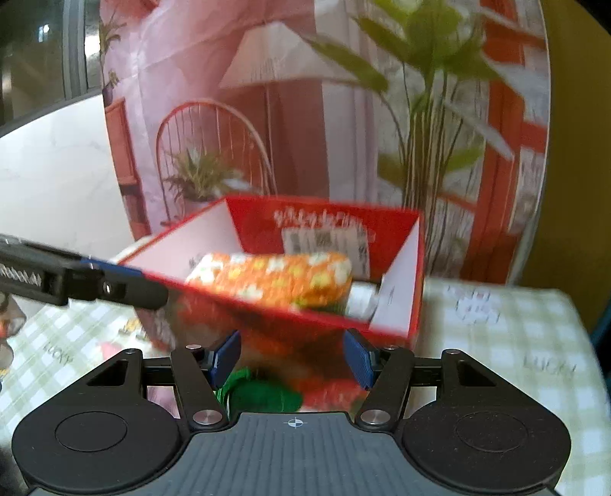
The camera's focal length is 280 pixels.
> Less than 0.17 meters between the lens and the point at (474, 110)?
no
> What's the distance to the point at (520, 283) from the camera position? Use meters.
Its depth is about 0.414 meters.
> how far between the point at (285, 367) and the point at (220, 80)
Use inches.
They're about 22.3 inches apart.
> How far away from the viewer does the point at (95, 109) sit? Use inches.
About 33.6 inches.
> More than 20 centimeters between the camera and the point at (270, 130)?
yes
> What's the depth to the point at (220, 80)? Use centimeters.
Roughly 49.7 centimeters from the viewpoint.
